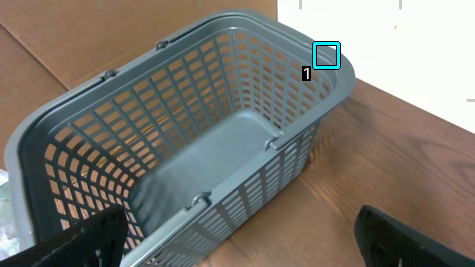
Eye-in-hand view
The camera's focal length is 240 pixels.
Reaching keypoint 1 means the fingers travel 12.2 cm right, 2.3 cm up and 28.1 cm forward.
